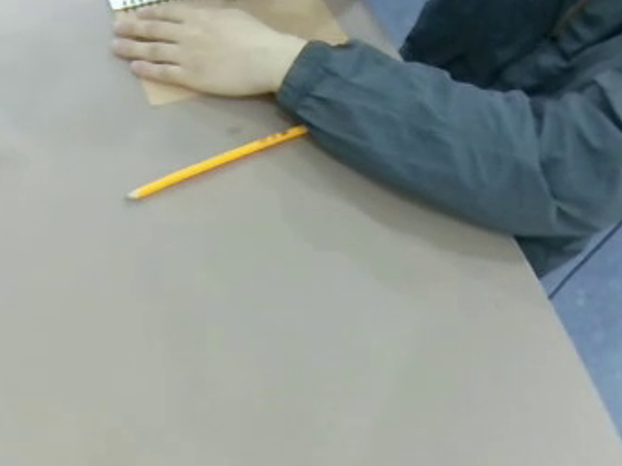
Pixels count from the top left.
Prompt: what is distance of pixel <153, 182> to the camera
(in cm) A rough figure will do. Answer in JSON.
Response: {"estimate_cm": 53}

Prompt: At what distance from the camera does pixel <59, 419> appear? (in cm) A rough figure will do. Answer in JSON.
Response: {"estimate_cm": 43}

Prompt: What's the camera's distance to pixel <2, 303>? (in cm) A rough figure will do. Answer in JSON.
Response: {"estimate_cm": 46}

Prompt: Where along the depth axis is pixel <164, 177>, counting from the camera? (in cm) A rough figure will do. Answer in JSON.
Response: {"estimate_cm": 54}

